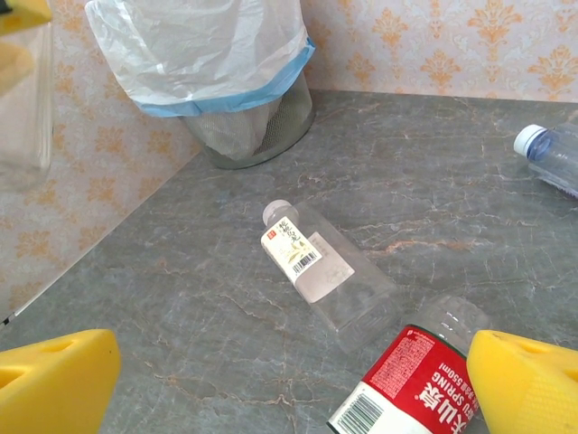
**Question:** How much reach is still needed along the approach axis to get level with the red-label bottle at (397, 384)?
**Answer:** 9cm

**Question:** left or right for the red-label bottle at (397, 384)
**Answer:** right

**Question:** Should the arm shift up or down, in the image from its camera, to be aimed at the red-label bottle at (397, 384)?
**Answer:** down

